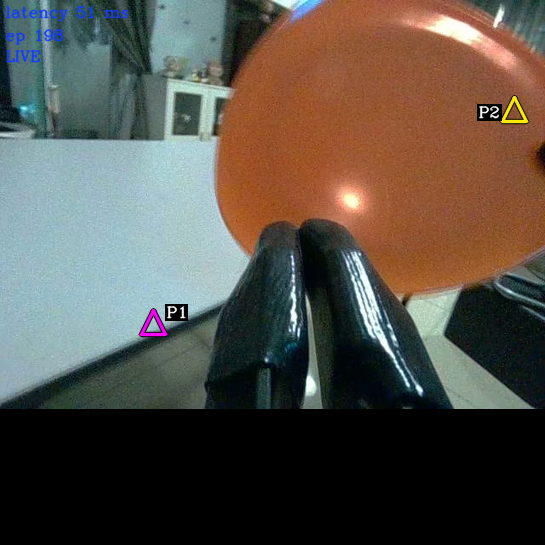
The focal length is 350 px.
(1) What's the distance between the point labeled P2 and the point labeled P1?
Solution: 0.301 metres
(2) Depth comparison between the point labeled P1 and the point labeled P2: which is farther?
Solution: the point labeled P1
